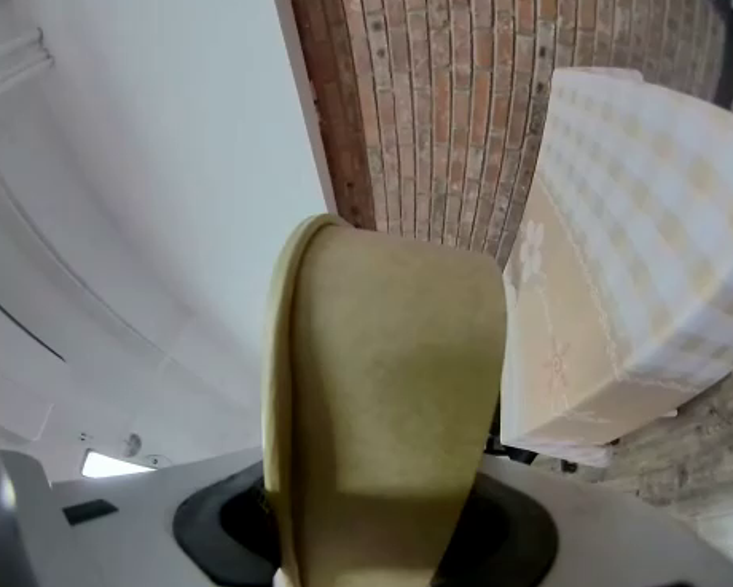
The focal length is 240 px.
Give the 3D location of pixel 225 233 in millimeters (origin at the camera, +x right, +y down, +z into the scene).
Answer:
(-710, -317, 1116)

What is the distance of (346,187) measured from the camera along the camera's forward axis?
3.211 ft

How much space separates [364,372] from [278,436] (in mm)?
32

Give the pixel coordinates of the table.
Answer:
(663, 254)

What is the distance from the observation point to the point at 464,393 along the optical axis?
61mm

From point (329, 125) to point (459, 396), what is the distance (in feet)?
3.280

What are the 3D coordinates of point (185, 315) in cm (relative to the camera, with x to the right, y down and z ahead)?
(-169.1, 16.1, 192.8)

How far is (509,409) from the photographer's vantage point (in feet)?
1.932

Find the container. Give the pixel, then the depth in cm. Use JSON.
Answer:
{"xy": [388, 399], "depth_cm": 6.1}

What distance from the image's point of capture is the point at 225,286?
1467mm

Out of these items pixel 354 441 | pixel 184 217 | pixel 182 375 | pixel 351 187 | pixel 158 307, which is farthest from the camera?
pixel 182 375

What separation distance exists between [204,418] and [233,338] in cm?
101.2

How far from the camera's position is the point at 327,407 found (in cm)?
6.3

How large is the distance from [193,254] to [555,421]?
179.2 centimetres

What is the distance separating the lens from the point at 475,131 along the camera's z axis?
69.0 cm

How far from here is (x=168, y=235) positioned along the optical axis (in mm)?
1220

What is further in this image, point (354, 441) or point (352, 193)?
point (352, 193)

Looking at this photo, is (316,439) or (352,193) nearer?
(316,439)

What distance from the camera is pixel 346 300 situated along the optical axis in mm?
66
